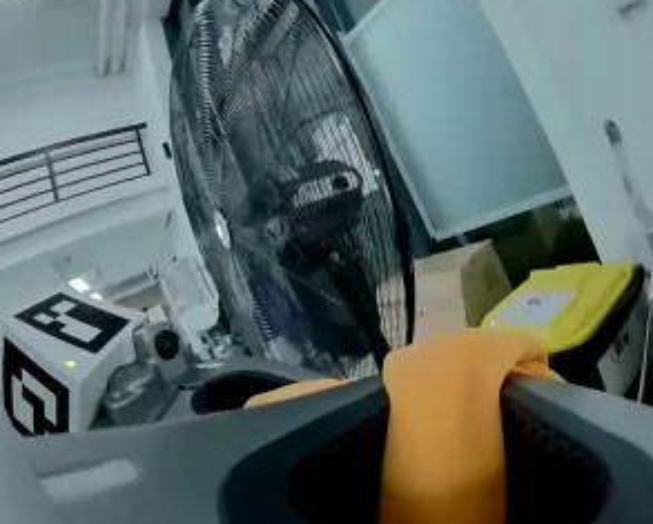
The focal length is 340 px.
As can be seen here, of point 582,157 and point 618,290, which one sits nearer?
point 618,290

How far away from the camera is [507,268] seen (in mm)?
1625

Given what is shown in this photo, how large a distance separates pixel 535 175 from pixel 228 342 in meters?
2.79

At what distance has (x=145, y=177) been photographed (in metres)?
4.55

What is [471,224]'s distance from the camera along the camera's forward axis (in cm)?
153.1

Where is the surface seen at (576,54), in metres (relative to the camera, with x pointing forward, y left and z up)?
(0.607, -0.616, 0.549)

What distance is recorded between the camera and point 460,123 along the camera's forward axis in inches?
52.50

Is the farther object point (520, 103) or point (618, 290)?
point (520, 103)

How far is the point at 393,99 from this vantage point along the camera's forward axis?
157.7 cm

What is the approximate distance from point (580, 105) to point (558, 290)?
1.751 feet

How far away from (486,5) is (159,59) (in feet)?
13.98

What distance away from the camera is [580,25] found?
0.56 m

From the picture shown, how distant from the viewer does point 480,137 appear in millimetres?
1285

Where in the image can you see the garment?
[433, 496]

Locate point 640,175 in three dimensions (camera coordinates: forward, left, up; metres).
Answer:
(0.600, -0.802, 0.213)

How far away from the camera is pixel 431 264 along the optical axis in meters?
1.39

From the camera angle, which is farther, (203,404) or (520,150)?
(520,150)

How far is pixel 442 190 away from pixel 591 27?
106.8 cm
